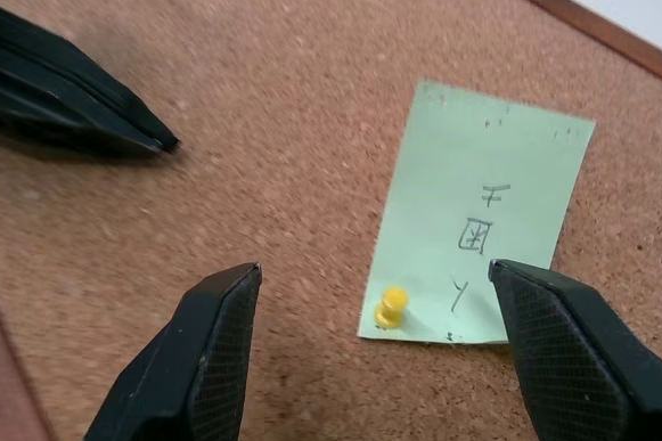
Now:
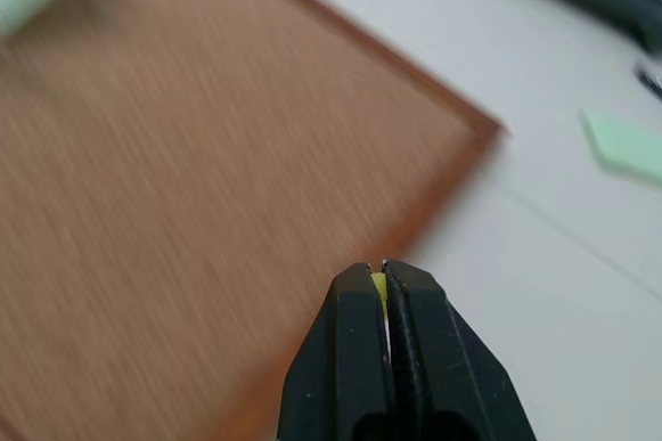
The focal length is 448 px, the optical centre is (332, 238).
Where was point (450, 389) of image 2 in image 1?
on the gripper
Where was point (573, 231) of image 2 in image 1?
out of view
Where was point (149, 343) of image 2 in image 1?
out of view
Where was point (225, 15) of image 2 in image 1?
[470, 41]
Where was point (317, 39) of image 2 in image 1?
[598, 68]
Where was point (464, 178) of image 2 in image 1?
out of view
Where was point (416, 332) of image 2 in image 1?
on the gripper
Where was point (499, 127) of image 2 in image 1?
out of view
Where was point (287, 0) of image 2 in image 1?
[548, 15]
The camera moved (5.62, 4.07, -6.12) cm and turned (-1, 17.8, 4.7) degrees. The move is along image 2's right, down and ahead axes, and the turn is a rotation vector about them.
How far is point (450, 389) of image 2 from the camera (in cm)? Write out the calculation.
Same point in image 1: it moves with the camera, so can't triangulate
Estimated depth: about 6.0 cm
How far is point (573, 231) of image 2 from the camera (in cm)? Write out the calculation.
Same point in image 1: out of view, so can't triangulate
Estimated depth: about 27.0 cm
